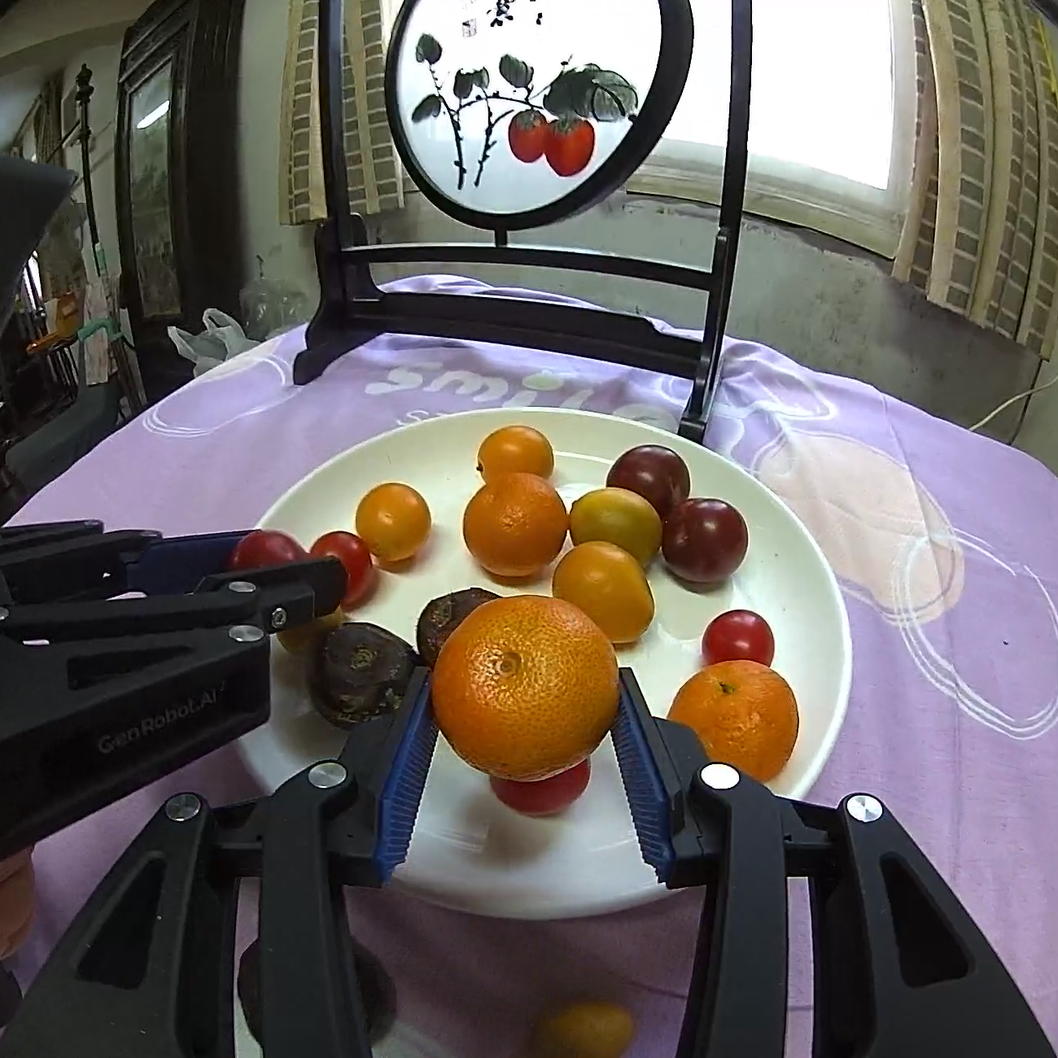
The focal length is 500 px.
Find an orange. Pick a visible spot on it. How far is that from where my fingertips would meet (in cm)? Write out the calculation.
Where the fingertips would meet: at (529, 692), depth ≈ 12.9 cm
Orange: at (524, 677), depth ≈ 10.0 cm
Forward = object depth - fingertip depth = 10.0 - 12.9 = -2.9 cm
Right of the fingertips ≈ -0.1 cm
Down from the fingertips ≈ -1.2 cm
Total distance = √(forward² + right² + down²) = √((-2.9)² + (-0.1)² + (-1.2)²) = 3.1 cm
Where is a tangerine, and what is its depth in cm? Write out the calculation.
Pixel: (515, 519)
Opposite edges: (478, 562), (553, 487)
Span in the image = √((553 - 478)² + (562 - 487)²) = 106 px
Actual span ≈ 4.4 cm
Depth = focal length · actual span / span in the image = 500 · 4.4 / 106 = 20.8 cm
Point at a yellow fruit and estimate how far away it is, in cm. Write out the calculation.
Pixel: (601, 578)
Opposite edges: (566, 555), (651, 621)
Span in the image = √((651 - 566)² + (621 - 555)²) = 108 px
Actual span ≈ 4.1 cm
Depth = focal length · actual span / span in the image = 500 · 4.1 / 108 = 19.0 cm
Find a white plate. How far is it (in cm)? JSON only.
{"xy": [479, 857], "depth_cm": 12.9}
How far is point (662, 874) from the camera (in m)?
0.066
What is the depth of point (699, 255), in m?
0.780
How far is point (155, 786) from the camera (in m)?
0.145
